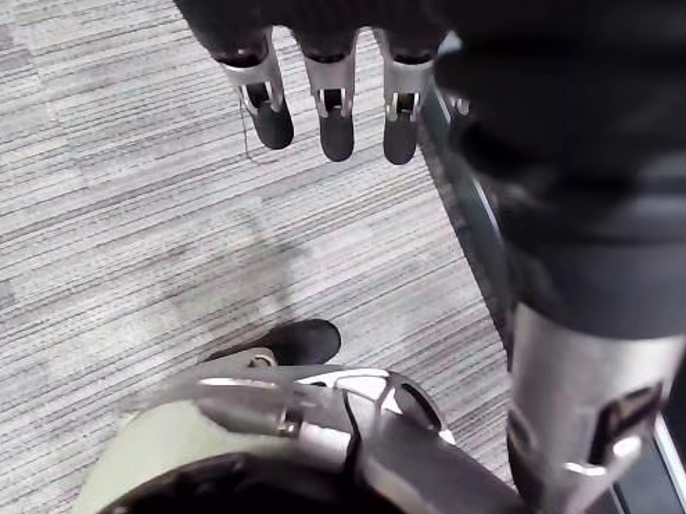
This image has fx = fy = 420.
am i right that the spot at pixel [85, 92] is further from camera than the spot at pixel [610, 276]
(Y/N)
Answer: Y
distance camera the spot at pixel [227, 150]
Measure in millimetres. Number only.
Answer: 596
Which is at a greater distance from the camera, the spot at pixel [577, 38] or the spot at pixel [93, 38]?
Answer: spot at pixel [93, 38]
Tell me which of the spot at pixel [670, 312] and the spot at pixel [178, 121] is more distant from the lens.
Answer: spot at pixel [178, 121]
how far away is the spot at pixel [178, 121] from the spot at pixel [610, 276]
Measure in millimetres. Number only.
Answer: 619
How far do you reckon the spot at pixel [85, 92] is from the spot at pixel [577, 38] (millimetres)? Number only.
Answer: 663
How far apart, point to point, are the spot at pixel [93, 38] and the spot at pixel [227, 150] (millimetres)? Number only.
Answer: 218
